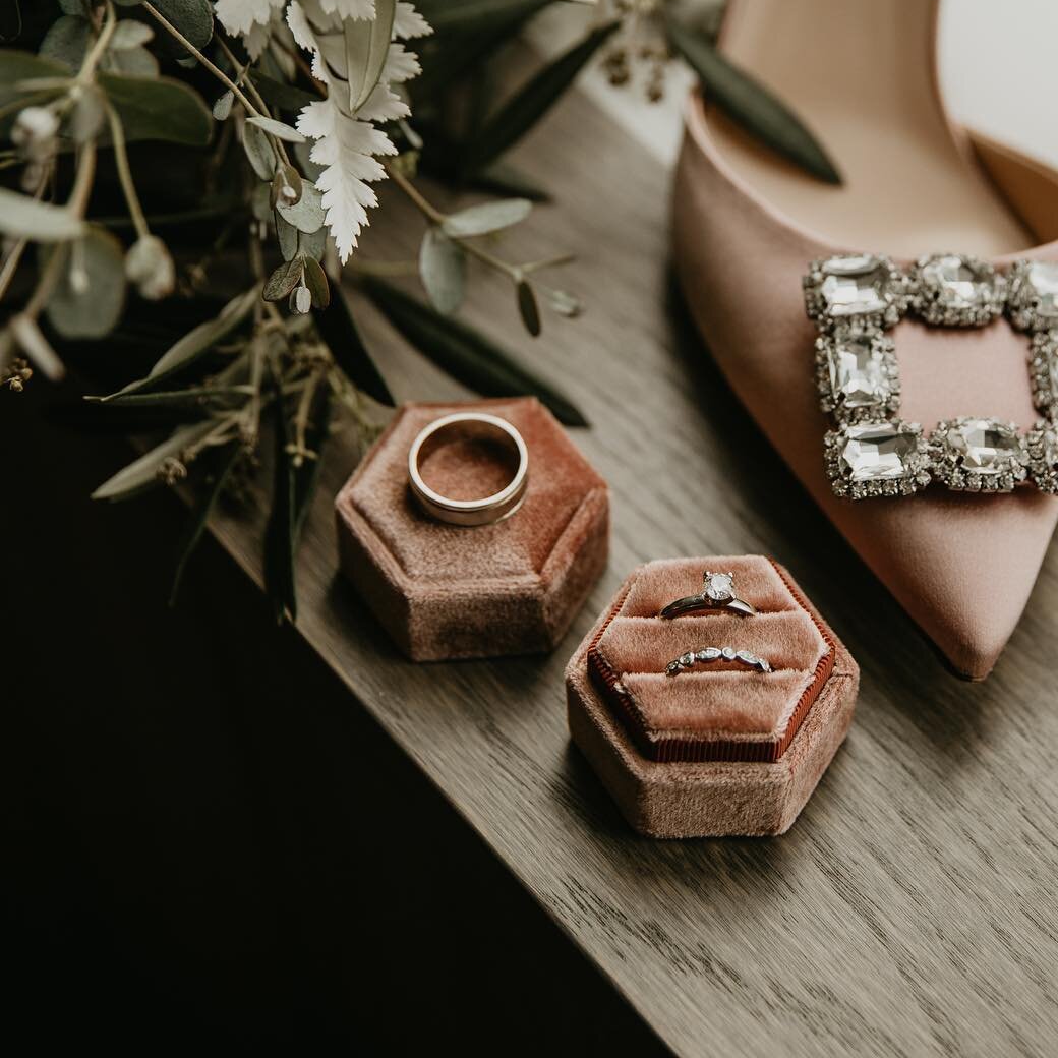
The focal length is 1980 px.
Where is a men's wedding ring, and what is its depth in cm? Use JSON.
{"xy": [460, 434], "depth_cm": 34.2}
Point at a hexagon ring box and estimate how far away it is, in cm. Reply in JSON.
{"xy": [709, 698], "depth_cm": 30.6}
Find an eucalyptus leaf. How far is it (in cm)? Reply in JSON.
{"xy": [466, 352], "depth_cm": 37.0}
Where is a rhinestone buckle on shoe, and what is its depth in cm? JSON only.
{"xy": [958, 442], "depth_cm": 33.7}
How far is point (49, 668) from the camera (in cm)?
48.0
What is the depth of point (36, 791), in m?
0.49
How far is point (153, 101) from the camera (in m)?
0.27
